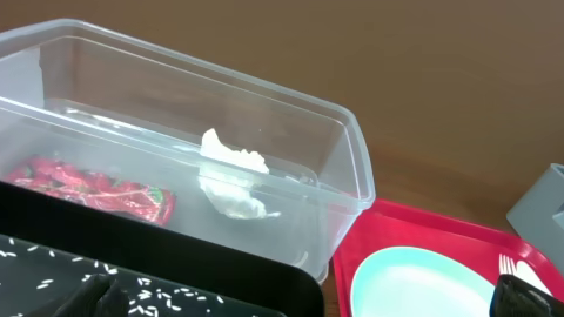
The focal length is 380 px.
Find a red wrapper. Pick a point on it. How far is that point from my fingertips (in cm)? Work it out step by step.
Where the fingertips would meet: pixel (306, 294), depth ≈ 9.5 cm
Red wrapper: pixel (114, 195), depth ≈ 32.0 cm
Forward = object depth - fingertip depth = 32.0 - 9.5 = 22.5 cm
Right of the fingertips ≈ -16.4 cm
Down from the fingertips ≈ -0.3 cm
Total distance = sqrt(forward^2 + right^2 + down^2) = sqrt(22.5^2 + (-16.4)^2 + (-0.3)^2) = 27.8 cm
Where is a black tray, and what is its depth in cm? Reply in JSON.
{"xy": [7, 217], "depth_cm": 26.8}
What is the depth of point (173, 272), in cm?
28.3
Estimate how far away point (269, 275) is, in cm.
28.3
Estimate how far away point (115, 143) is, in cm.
24.6
